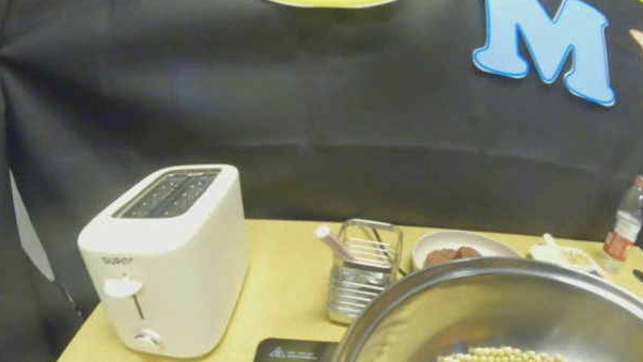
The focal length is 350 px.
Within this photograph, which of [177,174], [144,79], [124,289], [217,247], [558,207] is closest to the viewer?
[124,289]

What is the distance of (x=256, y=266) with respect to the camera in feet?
1.714

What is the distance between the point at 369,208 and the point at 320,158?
0.150 meters

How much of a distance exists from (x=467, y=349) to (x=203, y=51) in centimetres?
61.1

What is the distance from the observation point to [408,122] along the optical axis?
1.998ft

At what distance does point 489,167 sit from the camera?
627 mm

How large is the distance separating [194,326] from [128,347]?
0.411 ft

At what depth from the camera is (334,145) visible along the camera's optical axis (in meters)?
0.628

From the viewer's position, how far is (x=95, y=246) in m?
0.263

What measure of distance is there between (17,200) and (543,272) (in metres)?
0.888

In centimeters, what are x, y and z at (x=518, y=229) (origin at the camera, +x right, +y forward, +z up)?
(44.3, 67.0, -9.1)

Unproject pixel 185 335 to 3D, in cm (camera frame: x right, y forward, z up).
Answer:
(-14.5, 30.6, -18.2)

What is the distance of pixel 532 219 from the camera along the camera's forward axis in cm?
65.7

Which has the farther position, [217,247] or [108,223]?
[217,247]

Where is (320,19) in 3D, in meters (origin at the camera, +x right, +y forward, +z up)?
(0.009, 0.535, 0.324)

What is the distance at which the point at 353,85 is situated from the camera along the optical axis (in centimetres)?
58.5

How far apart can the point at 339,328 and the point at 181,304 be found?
204 mm

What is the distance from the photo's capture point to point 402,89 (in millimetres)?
586

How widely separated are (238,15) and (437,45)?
1.120 feet

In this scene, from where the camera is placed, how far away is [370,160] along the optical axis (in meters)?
0.639

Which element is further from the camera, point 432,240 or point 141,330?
point 432,240

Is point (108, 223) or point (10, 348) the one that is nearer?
point (108, 223)

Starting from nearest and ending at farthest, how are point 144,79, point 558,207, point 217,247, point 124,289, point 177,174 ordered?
point 124,289 → point 217,247 → point 177,174 → point 144,79 → point 558,207
